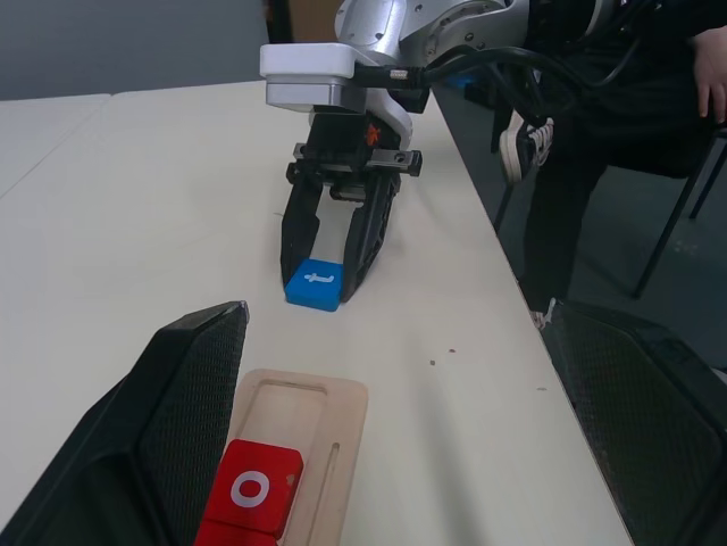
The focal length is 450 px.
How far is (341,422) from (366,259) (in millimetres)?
101

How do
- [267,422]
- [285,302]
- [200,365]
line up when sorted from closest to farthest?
1. [200,365]
2. [267,422]
3. [285,302]

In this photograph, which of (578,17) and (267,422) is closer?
(267,422)

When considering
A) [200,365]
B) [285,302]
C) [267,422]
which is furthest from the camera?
[285,302]

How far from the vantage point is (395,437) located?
19.1 centimetres

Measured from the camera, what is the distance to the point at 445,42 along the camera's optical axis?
276 mm

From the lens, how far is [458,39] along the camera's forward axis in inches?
10.86

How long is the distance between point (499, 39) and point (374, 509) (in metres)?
0.270

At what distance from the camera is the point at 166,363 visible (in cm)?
6.9

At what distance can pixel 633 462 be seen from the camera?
0.075 m

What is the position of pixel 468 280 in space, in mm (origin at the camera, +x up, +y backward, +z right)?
(-4, -265, 61)

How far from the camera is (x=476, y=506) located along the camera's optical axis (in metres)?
0.168

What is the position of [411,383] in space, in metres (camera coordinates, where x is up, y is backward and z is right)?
(-0.052, -0.212, 0.022)

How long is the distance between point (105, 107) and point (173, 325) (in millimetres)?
584

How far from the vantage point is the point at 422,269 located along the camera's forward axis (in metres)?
0.270

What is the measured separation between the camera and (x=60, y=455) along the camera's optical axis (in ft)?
0.193

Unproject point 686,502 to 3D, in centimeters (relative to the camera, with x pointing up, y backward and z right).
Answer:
(-3.2, -6.3, 4.5)

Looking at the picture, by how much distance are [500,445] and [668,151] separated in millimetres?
988

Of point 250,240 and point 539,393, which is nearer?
point 539,393

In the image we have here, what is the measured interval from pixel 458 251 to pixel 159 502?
242 mm

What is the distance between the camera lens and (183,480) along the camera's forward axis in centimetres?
6.7

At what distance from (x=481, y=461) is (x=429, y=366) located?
5.1 cm
